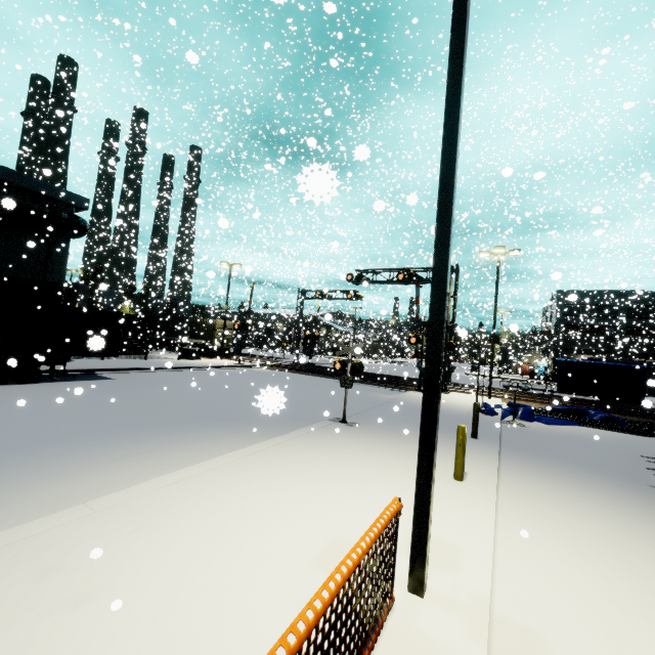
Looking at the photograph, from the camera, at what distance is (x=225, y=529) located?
14.9 feet

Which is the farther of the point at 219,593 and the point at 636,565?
the point at 636,565

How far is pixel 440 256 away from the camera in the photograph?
3811 millimetres

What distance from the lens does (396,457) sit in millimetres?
8211

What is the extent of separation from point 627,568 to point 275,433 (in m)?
8.14

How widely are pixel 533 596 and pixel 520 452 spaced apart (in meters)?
7.15

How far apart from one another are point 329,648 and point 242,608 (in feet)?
4.69

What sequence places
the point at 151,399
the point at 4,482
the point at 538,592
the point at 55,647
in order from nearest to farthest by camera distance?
the point at 55,647, the point at 538,592, the point at 4,482, the point at 151,399

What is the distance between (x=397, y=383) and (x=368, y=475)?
63.0ft

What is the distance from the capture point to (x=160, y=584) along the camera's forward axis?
3.45m

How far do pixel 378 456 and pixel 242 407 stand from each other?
7133 mm

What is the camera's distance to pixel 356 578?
2656 mm

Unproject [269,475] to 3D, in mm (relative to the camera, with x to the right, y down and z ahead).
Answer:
(-1141, 2919, 6465)

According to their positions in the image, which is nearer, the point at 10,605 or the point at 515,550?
the point at 10,605

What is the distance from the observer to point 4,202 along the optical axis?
199 inches

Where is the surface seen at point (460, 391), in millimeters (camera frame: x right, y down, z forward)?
(9510, 4590, 23500)

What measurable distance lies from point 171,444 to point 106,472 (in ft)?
6.33

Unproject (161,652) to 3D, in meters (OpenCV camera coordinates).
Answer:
(-1.39, 2.72, 2.74)

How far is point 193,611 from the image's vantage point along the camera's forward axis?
3.16 m

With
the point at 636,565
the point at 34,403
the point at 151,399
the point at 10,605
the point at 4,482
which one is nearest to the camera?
the point at 10,605

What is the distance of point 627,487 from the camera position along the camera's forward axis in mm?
8047

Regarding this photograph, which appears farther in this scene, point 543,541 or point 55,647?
point 543,541

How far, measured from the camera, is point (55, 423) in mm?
9320
